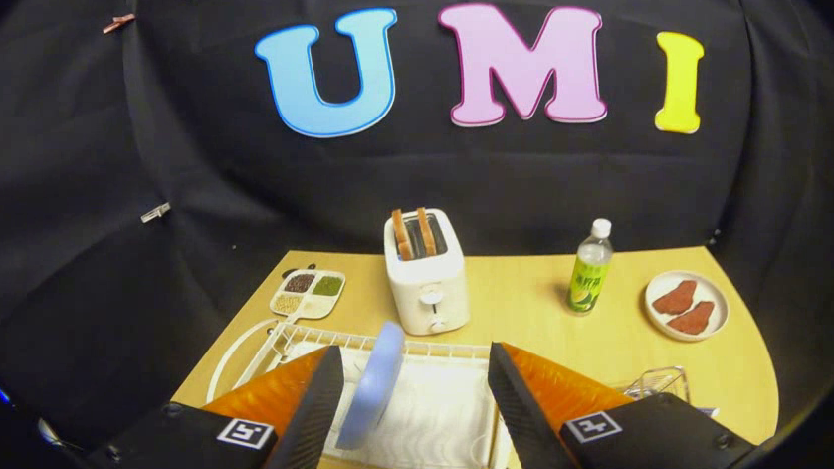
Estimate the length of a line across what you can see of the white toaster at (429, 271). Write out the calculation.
Physical size ≈ 11.4 cm
Opposite edges: (389, 278), (464, 265)
Size in pixels = √((464 − 389)² + (278 − 265)²) = 76 px
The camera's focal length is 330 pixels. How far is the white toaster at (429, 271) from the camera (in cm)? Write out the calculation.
Distance = focal length × physical size ÷ size in pixels = 330 × 11.4 ÷ 76 = 49.5 cm
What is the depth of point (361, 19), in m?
0.530
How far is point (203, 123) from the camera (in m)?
0.673
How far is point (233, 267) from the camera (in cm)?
88.9
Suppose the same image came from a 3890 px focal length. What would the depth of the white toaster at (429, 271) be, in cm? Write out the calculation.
Distance = focal length × physical size ÷ size in pixels = 3890 × 11.4 ÷ 76 = 583.5 cm
